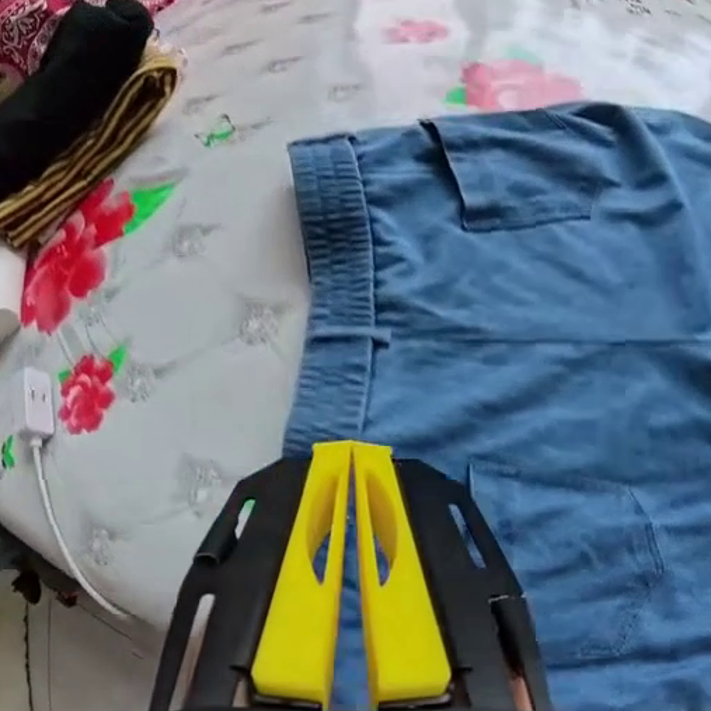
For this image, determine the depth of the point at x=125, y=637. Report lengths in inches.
33.0

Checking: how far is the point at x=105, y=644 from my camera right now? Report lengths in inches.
33.0

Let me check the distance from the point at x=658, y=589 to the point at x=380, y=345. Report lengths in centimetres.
22.8

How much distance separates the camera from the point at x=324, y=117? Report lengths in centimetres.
33.9

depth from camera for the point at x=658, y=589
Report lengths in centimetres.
16.1

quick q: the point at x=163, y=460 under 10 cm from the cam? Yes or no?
No.

